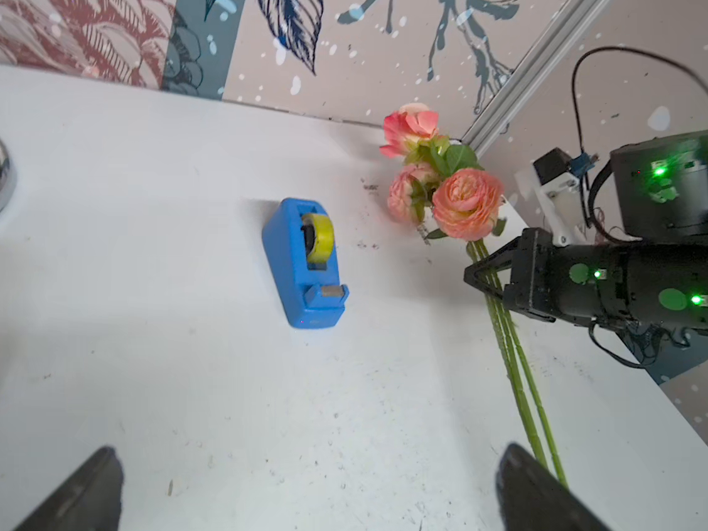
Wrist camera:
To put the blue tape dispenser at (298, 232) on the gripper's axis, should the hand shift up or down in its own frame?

down

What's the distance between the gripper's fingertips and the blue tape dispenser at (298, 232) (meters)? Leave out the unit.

0.314

